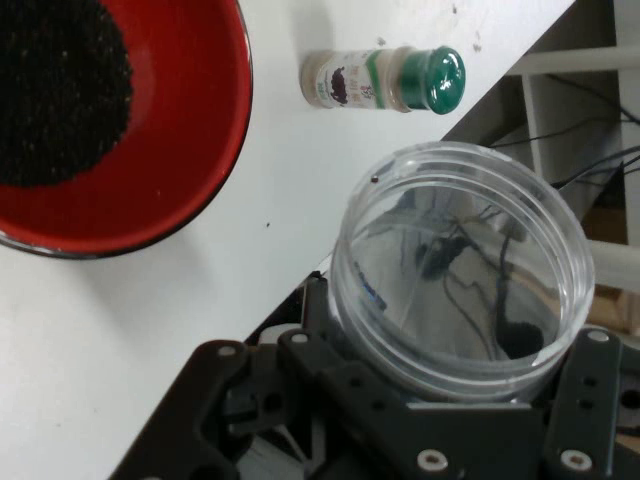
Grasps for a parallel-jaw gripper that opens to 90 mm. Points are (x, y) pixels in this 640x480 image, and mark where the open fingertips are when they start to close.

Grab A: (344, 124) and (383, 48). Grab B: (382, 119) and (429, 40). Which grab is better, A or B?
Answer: B

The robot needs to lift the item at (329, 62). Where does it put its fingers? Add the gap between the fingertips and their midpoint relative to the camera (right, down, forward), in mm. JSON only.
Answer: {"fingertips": [[406, 131], [408, 27]], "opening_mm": 59, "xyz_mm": [51, -94, 360]}

